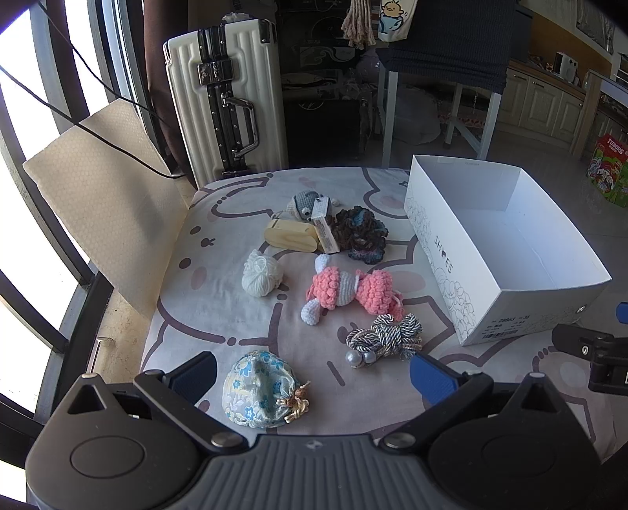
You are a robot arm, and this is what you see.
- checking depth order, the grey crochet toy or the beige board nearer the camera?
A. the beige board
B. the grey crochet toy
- A
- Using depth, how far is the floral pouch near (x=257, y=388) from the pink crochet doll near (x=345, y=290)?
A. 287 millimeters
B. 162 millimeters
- B
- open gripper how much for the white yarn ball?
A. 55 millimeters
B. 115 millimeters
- A
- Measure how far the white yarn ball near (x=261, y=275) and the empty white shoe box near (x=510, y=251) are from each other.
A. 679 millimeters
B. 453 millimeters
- B
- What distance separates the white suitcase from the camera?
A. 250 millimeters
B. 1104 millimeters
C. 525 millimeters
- C
